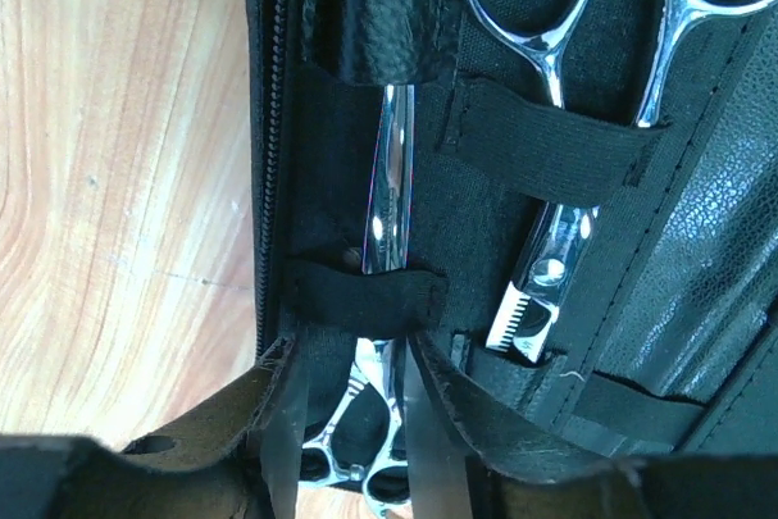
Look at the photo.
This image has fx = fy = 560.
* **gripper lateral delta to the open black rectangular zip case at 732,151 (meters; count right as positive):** 0.07
